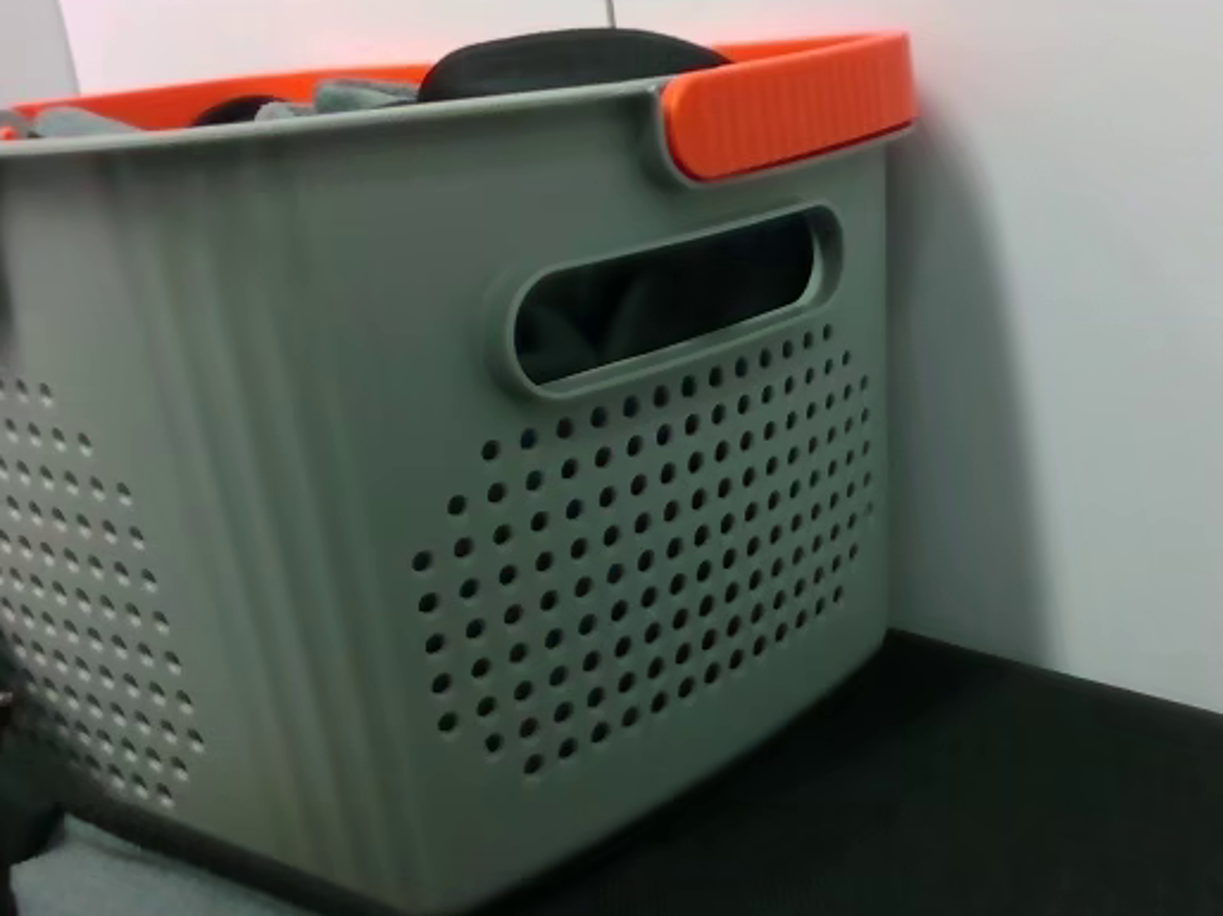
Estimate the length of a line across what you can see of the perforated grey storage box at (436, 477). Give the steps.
Physical size ≈ 18.2 cm
Endpoints: (433, 105), (441, 912)
Size in pixels = √((441 − 433)² + (912 − 105)²) = 807 px
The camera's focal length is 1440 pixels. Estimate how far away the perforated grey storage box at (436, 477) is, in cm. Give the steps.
Distance from the camera = focal length × physical size / size in pixels = 1440 × 18.2 / 807 = 32.5 cm
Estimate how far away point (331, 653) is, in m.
0.304
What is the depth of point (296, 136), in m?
0.262
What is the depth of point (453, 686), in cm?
32.3
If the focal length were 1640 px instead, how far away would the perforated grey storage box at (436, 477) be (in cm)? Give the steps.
Distance from the camera = focal length × physical size / size in pixels = 1640 × 18.2 / 807 = 37.0 cm
